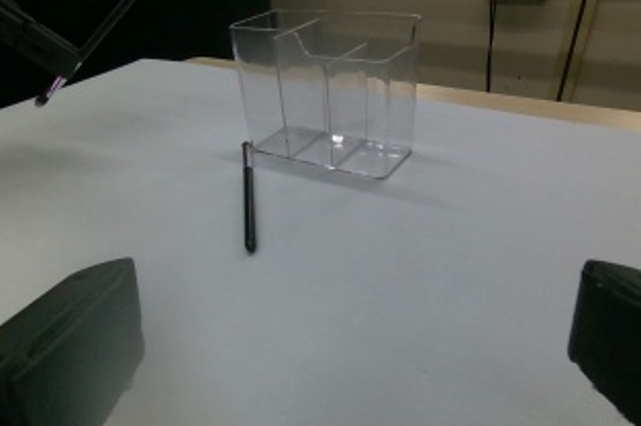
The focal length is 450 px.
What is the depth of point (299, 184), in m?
0.330
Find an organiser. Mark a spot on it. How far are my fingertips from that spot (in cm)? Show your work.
Where the fingertips would meet: at (348, 269), depth ≈ 11.2 cm
Organiser: at (325, 62), depth ≈ 29.2 cm
Forward = object depth - fingertip depth = 29.2 - 11.2 = 18.0 cm
Right of the fingertips ≈ -0.1 cm
Down from the fingertips ≈ -12.6 cm
Distance = sqrt(forward^2 + right^2 + down^2) = sqrt(18.0^2 + (-0.1)^2 + (-12.6)^2) = 22.0 cm
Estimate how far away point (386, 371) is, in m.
0.194
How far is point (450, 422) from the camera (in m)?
0.173
